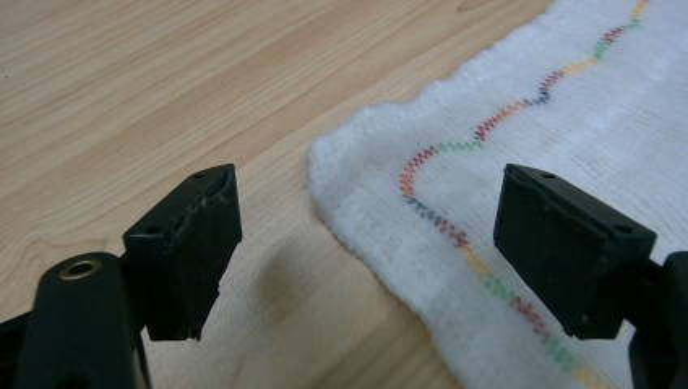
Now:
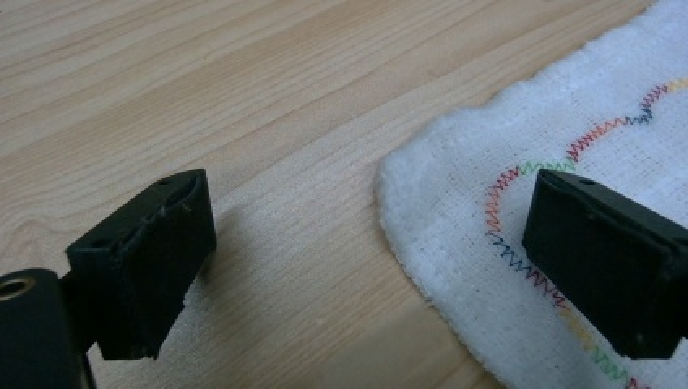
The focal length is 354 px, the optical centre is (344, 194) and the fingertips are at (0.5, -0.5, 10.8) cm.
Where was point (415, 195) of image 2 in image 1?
[335, 170]
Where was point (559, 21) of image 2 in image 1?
[468, 27]
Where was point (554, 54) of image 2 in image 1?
[465, 56]
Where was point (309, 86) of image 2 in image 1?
[257, 108]
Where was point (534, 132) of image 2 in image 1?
[445, 119]
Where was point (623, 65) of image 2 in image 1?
[524, 58]
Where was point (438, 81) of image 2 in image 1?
[366, 91]
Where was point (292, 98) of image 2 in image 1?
[244, 119]
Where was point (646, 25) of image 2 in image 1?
[544, 22]
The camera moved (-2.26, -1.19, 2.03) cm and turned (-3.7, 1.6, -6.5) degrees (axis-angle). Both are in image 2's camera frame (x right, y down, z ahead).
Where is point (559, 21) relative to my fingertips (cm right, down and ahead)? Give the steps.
Same point in image 1: (468, 27)
Lens distortion: small
Corrected for the turn = (468, 27) rotated by (3.7, -1.6, 6.5) degrees = (481, 15)
Shift in x = 481 - 559 = -78 px
Pixels from centre = 481 - 344 = 137 px
Depth = (focal length · move right - pixels from centre · move ahead) / shift = (354 · (-2.26) - 137 · 2.03) / (-78) = (-800.04 - 278.11) / (-78) = -1078.15 / (-78) = 13.8 cm
Right of the camera = (x - centre x) · depth / focal length = (559 - 344) · 13.8 / 354 = 8.4 cm
Down from the camera = (y - centre y) · depth / focal length = (21 - 194) · 13.8 / 354 = -6.7 cm
From the fingertips = (right, down, depth) - fingertips = (8.4, -6.7, 13.8) - (0.5, -0.5, 10.8) = (7.9, -6.2, 3.0) cm
Is that point where the fingertips would close? no
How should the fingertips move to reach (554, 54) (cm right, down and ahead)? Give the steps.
Same point in image 1: (465, 56)
Lens distortion: small
Corrected for the turn = (465, 56) rotated by (3.7, -1.6, 6.5) degrees = (473, 45)
Shift in x = 473 - 554 = -81 px
Pixels from centre = 473 - 344 = 129 px
Depth = (focal length · move right - pixels from centre · move ahead) / shift = (354 · (-2.26) - 129 · 2.03) / (-81) = (-800.04 - 261.87) / (-81) = -1061.91 / (-81) = 13.1 cm
Right of the camera ≈ 7.9 cm
Down from the camera ≈ -5.3 cm
From the fingertips = (right, down, depth) - fingertips = (7.9, -5.3, 13.1) - (0.5, -0.5, 10.8) = (7.4, -4.8, 2.3) cm
Is that point where the fingertips would close? no
